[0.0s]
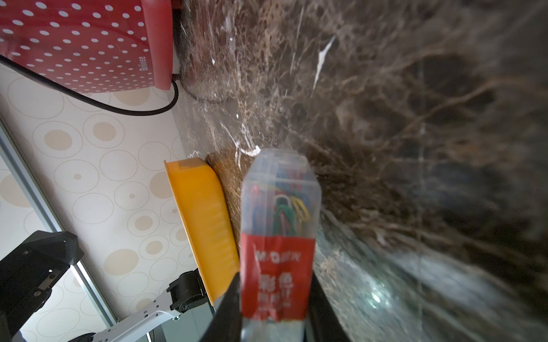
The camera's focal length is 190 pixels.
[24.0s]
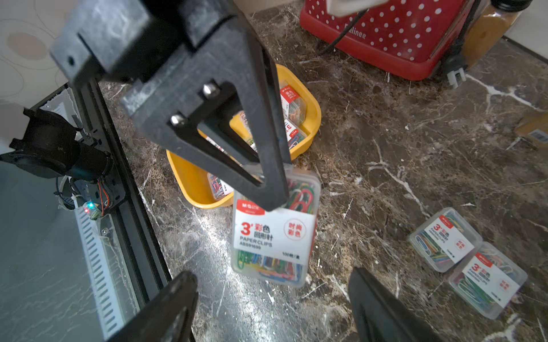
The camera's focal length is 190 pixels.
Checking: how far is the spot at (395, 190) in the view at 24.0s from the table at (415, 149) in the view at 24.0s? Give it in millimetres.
76 mm

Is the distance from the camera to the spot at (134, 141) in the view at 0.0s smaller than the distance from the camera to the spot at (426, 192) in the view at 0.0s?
No.

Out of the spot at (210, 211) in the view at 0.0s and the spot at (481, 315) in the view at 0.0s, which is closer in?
The spot at (481, 315) in the view at 0.0s is in front.

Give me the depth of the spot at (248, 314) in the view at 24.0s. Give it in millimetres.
Roughly 287 mm.

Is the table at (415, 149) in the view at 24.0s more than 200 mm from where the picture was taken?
Yes.

